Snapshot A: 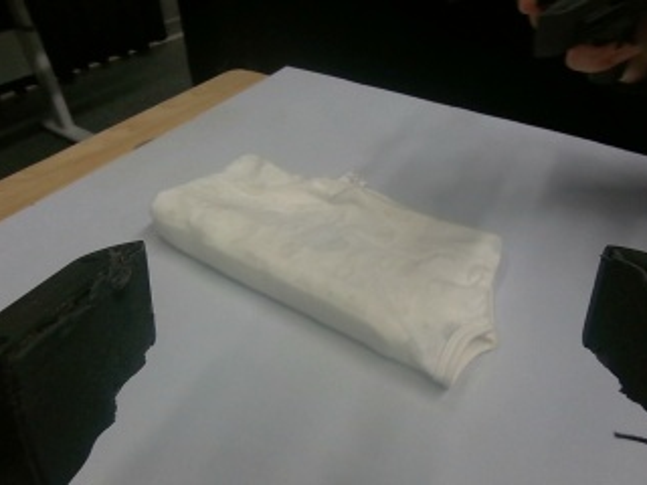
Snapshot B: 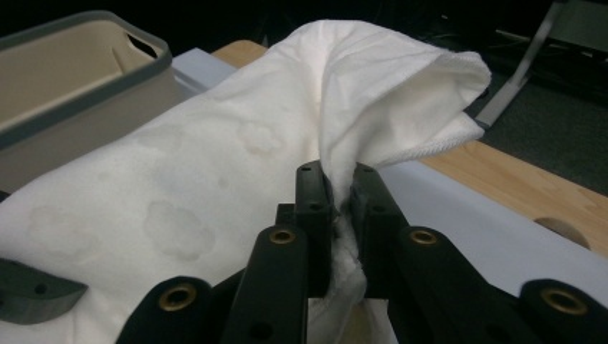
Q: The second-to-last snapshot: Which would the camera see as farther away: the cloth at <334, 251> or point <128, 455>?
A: The cloth at <334, 251>.
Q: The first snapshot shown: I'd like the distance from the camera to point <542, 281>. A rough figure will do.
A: Around 0.33 metres.
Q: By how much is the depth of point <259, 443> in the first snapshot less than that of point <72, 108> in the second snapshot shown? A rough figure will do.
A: 0.05 metres.
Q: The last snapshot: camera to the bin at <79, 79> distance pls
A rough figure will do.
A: Around 0.44 metres.
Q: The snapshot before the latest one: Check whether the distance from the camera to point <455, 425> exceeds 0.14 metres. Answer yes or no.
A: Yes.
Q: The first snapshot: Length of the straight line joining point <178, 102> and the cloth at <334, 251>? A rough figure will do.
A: Around 0.40 metres.
